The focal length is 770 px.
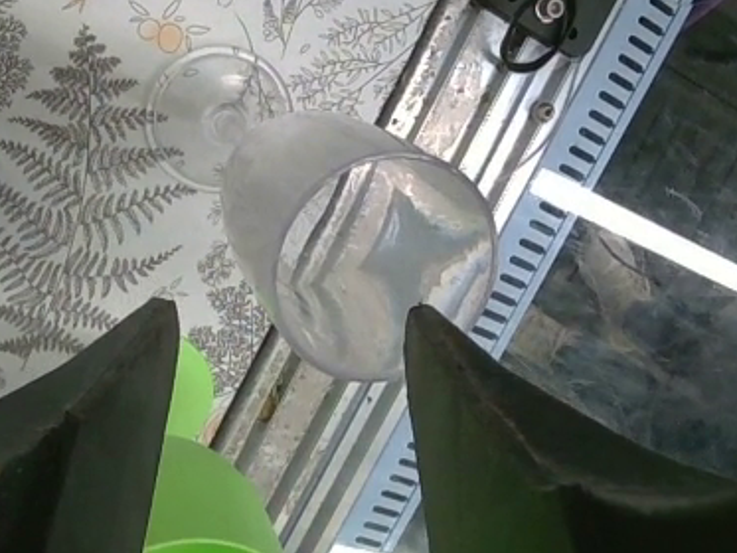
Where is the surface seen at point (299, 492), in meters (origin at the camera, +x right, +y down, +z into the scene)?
(-0.040, 0.121, 0.440)

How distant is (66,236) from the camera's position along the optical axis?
1.135 feet

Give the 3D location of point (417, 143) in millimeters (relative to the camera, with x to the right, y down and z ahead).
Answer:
(25, -68, 393)

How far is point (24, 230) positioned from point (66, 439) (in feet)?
0.946

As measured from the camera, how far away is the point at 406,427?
0.450 meters

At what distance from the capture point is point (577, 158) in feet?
1.405

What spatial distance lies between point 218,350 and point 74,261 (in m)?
0.086

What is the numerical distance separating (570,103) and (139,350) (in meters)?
0.348

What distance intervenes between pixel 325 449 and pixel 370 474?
0.115 ft

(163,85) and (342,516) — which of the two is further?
(342,516)

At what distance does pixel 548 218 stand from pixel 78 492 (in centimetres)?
37.7

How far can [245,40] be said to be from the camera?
34.4 centimetres

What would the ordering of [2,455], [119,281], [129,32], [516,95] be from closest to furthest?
[2,455] → [129,32] → [119,281] → [516,95]

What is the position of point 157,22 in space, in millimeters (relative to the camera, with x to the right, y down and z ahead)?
(-94, -113, 328)

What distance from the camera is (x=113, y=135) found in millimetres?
338

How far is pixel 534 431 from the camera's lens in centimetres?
8.7

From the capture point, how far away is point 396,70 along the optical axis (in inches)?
14.75

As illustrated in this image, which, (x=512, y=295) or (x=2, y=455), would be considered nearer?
(x=2, y=455)

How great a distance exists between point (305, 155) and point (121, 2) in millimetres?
194

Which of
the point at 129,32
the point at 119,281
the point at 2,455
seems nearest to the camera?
the point at 2,455

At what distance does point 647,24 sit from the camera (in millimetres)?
415

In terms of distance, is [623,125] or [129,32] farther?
[623,125]

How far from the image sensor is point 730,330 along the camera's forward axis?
131.4 centimetres
